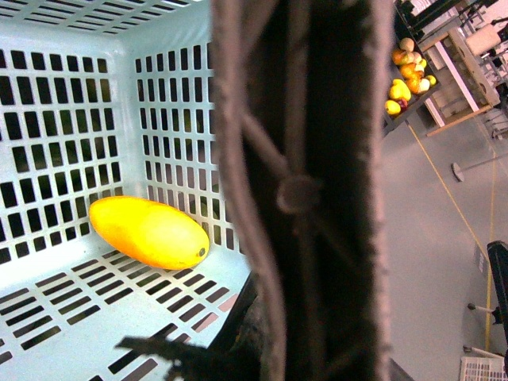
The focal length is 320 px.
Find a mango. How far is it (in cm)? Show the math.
Position in the image: (148, 232)
Edge pixels: (91, 205), (205, 256)
Size in pixels = √((205 − 91)² + (256 − 205)²) = 125 px
True size ≈ 11.8 cm
Distance from the camera = focal length × true size / size in pixels = 320 × 11.8 / 125 = 30.2 cm
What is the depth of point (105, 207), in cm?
29.3
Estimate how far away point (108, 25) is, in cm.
25.8
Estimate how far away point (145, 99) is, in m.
0.297
